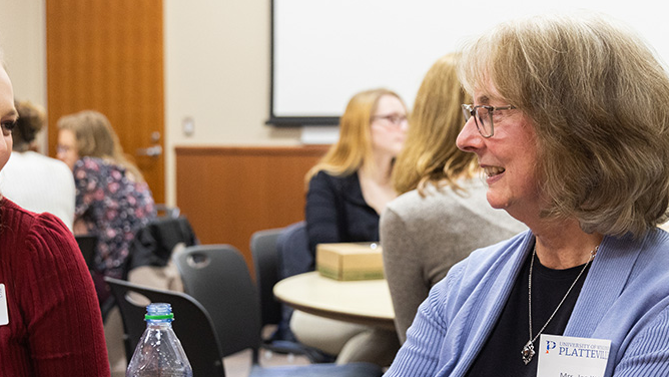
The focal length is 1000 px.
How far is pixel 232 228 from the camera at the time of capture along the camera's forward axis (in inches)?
312

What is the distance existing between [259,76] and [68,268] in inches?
245

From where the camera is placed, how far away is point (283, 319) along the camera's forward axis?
4066 millimetres

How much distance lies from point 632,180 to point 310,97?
6321 millimetres

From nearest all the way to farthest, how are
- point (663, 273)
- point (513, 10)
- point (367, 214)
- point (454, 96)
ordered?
point (663, 273)
point (454, 96)
point (367, 214)
point (513, 10)

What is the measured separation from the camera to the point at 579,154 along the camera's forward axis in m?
1.48

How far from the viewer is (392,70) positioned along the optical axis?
7.49m

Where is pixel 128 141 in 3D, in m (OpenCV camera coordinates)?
(-1.71, -0.39, 8.18)

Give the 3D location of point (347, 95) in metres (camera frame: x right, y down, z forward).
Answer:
(0.09, -0.70, 7.63)

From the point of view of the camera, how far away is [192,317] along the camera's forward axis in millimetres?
2573

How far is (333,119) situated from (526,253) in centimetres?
606

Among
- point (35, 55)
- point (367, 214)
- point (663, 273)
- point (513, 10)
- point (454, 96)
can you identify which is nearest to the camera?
point (663, 273)

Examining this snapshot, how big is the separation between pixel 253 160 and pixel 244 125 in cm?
32

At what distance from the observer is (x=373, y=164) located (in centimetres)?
438

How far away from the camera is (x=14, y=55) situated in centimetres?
827

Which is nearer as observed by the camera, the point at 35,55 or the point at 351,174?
the point at 351,174

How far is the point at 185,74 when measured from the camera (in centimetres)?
811

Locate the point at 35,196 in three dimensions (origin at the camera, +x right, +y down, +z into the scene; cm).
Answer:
(-136, 3, 444)

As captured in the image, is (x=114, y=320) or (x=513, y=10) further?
(x=513, y=10)

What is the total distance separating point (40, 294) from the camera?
1718 millimetres

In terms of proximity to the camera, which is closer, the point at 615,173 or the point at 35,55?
the point at 615,173

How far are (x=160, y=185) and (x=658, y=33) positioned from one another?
3.91 metres

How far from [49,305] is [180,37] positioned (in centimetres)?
659
